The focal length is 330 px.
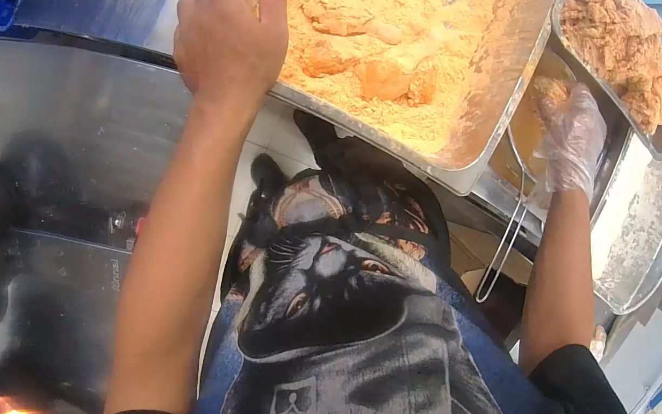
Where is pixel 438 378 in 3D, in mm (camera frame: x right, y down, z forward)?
(44, 68, 115)

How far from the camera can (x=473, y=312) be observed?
25.2 centimetres

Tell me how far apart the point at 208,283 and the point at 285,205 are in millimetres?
141

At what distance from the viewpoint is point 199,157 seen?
0.801ft

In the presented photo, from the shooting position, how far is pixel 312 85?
1.215 feet

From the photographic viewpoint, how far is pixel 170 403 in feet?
0.61

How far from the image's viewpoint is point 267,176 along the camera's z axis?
4.178 ft

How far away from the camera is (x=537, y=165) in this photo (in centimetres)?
37.8

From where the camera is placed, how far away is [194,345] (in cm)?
24.0

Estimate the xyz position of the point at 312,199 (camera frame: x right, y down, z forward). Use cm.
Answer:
(-2.0, -0.8, 36.8)

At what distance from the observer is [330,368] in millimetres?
140

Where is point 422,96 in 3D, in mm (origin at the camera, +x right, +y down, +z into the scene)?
(123, -152, 418)

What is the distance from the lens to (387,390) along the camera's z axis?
0.364 feet
